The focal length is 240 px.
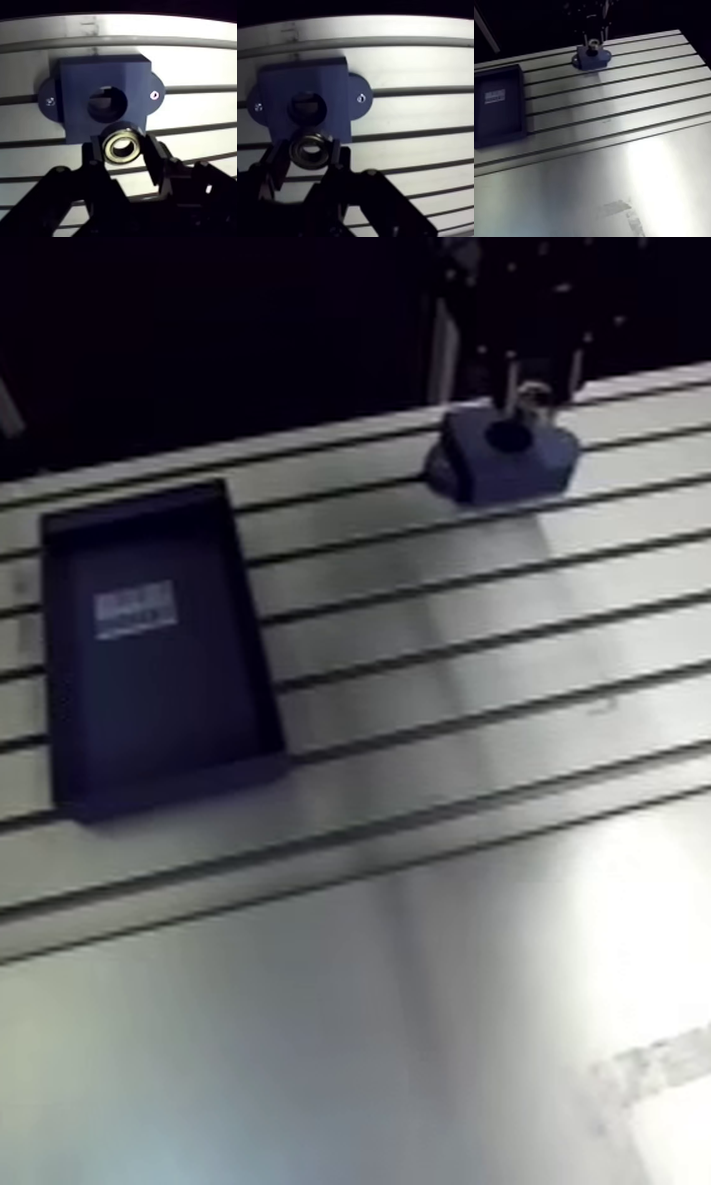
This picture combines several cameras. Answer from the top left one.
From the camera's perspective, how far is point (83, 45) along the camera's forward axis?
0.665 feet

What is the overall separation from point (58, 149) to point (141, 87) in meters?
0.108

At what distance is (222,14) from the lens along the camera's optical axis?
0.712 feet

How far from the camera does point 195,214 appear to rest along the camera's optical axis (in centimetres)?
8.7

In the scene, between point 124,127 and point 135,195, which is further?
point 135,195

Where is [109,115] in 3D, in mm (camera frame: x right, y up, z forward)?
(-8, 3, 220)

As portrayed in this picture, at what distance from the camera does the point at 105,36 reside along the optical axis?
0.201 m

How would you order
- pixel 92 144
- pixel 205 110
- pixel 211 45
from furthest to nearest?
pixel 205 110 → pixel 211 45 → pixel 92 144

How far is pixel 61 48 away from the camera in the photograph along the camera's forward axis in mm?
196

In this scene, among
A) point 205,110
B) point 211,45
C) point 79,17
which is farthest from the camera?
point 205,110

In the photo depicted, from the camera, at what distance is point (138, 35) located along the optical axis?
0.207 m

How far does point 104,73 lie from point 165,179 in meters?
0.100

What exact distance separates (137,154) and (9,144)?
0.139 m

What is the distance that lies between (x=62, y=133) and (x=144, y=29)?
0.416ft

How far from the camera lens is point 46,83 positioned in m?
0.200

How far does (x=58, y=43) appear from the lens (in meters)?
0.197

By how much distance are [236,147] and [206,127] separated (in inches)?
2.80

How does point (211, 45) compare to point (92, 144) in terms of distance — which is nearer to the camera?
point (92, 144)

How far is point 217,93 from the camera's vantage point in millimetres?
257

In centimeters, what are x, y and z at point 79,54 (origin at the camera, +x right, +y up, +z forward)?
(-3.3, 5.5, 20.2)

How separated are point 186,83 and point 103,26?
10.3 centimetres

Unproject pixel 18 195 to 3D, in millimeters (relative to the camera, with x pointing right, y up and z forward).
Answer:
(-120, -94, 267)
